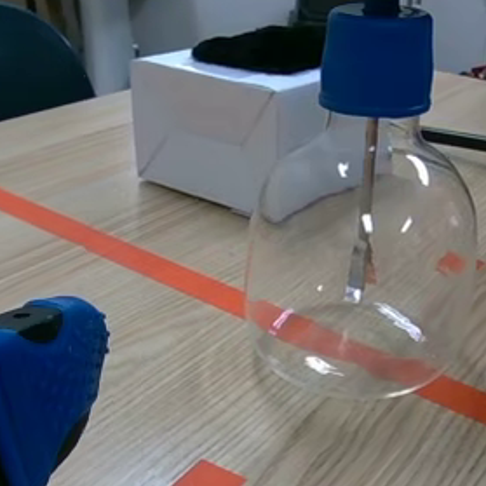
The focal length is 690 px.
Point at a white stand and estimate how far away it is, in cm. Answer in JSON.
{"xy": [105, 2], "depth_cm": 214.3}
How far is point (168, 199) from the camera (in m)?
0.440
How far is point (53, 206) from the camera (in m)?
0.420
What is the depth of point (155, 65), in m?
0.407
